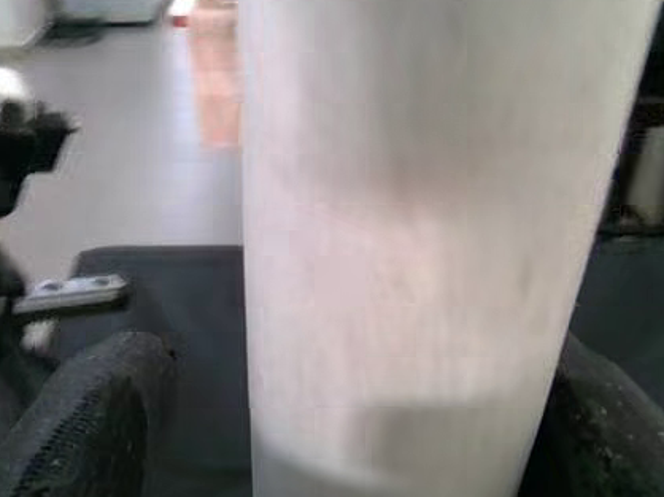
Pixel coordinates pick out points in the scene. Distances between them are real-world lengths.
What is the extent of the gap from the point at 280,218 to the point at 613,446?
1.59 inches

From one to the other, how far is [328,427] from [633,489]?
0.03m

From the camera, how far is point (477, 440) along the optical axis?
0.220ft

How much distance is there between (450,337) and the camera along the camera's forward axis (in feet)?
0.20

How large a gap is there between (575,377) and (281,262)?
0.04 meters

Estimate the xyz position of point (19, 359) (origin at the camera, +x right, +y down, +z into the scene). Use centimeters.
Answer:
(-9.7, 3.4, 19.0)

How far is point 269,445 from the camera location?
0.08m

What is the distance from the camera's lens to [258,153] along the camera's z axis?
0.06 meters

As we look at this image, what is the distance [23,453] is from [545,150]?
0.06m

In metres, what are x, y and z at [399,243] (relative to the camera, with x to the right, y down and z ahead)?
(0.006, 0.000, 0.058)

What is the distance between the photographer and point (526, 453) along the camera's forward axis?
0.07 m

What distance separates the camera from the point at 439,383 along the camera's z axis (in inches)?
2.49

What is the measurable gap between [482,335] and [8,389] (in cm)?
15.6

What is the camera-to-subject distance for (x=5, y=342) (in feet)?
0.64

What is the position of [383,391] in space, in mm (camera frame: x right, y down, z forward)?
(5, 14, 64)

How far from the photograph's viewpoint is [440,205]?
5.7 centimetres

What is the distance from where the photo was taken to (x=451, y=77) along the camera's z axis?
0.173 ft
